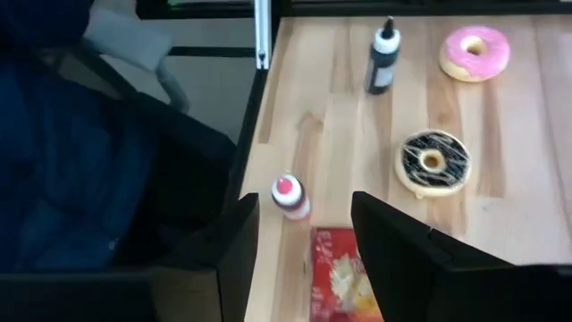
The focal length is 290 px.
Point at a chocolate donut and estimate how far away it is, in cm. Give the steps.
Position in the image: (433, 157)
Endpoints: (396, 168), (469, 158)
Span in the image = sqrt((469 - 396)**2 + (168 - 158)**2) = 74 px
Physical span ~ 8.0 cm
Depth = focal length * physical span / span in the image = 290 * 8.0 / 74 = 31.4 cm
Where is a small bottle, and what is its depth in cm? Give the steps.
Position in the image: (290, 199)
Endpoints: (280, 207), (303, 188)
Span in the image = sqrt((303 - 280)**2 + (207 - 188)**2) = 30 px
Physical span ~ 3.0 cm
Depth = focal length * physical span / span in the image = 290 * 3.0 / 30 = 29.0 cm
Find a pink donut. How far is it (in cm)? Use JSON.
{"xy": [475, 49], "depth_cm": 38.3}
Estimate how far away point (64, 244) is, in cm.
52.3
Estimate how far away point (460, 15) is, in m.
0.433
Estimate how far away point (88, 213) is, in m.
0.563
